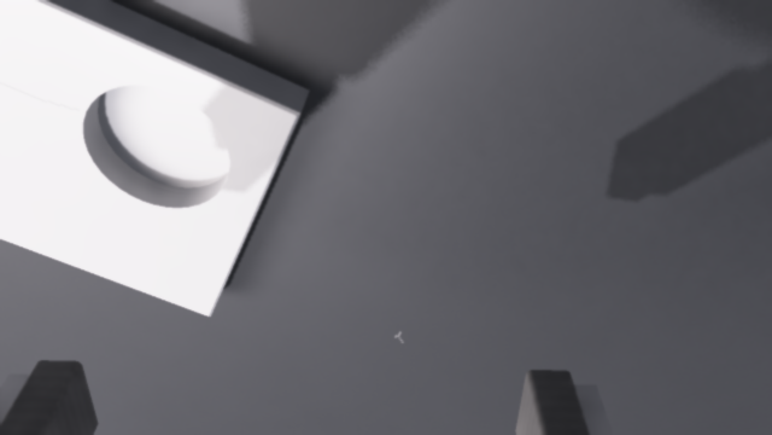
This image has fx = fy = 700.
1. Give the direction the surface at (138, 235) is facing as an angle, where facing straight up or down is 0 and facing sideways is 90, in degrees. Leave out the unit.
0
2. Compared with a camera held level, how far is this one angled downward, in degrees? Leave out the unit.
49
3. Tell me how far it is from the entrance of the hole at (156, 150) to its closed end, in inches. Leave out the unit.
0.3
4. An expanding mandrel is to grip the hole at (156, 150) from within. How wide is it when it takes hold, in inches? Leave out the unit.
1.1
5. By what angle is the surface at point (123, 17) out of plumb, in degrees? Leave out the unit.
0
